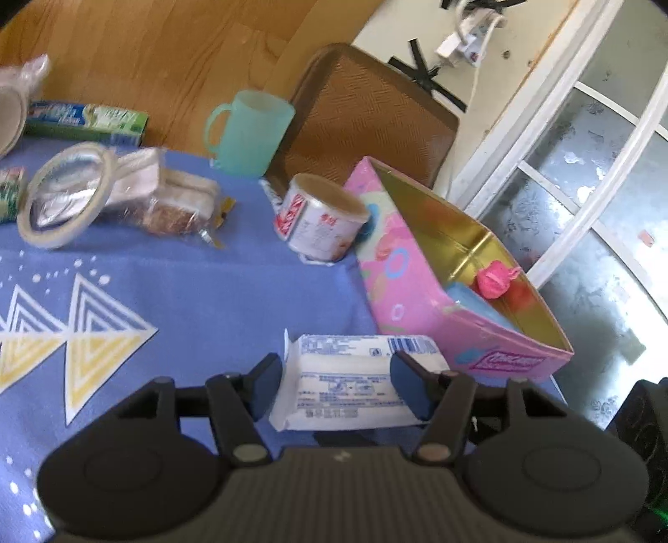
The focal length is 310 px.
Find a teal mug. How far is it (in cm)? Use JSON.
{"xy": [246, 133], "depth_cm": 32.8}
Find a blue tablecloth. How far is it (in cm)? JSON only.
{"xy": [208, 292], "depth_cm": 19.3}
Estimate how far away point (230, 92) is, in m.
0.353
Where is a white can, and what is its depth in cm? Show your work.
Pixel: (321, 221)
Edge pixels: (284, 197), (353, 242)
Apparent span = √((353 - 284)² + (242 - 197)²) = 82 px
True span ≈ 7.8 cm
Depth = focal length × true span / apparent span = 310 × 7.8 / 82 = 29.5 cm
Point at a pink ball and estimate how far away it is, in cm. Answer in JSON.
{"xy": [494, 282], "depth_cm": 44.7}
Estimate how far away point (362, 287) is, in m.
0.285
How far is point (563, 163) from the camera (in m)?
0.506
